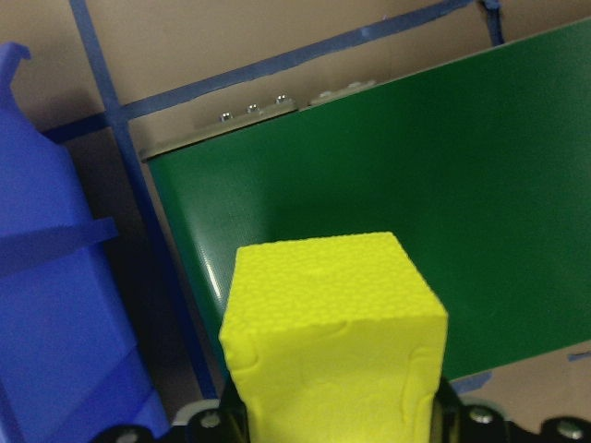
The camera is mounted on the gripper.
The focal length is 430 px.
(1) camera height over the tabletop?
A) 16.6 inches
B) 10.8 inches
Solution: B) 10.8 inches
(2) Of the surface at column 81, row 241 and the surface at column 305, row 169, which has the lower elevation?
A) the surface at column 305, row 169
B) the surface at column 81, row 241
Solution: B) the surface at column 81, row 241
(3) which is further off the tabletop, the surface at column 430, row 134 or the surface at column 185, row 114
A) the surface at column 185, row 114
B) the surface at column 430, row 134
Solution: B) the surface at column 430, row 134
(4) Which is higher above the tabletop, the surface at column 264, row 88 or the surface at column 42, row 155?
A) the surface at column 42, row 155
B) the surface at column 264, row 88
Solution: A) the surface at column 42, row 155
